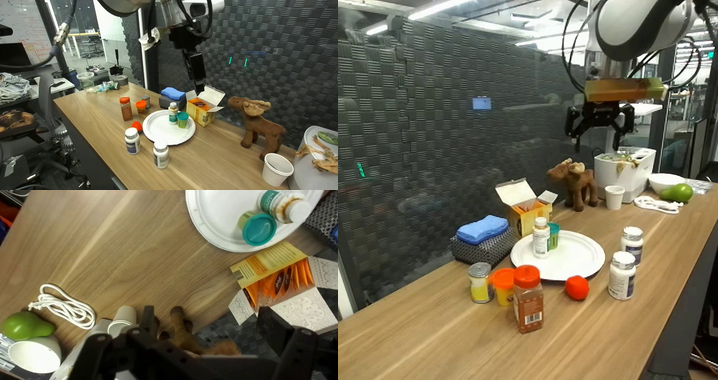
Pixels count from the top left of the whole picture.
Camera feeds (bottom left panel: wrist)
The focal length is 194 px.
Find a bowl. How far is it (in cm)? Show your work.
Pixel: (35, 353)
Endpoints: (10, 359), (61, 352)
Apparent size = √((61 - 10)² + (359 - 352)²) = 51 px
Real size ≈ 12.2 cm
Depth = focal length · real size / apparent size = 194 · 12.2 / 51 = 46.4 cm
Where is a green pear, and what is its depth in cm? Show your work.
Pixel: (27, 326)
Endpoints: (25, 310), (30, 338)
Apparent size = √((30 - 25)² + (338 - 310)²) = 28 px
Real size ≈ 6.6 cm
Depth = focal length · real size / apparent size = 194 · 6.6 / 28 = 45.7 cm
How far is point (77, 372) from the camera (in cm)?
8.4
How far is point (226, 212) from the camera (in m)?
0.34
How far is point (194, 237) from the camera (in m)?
0.37
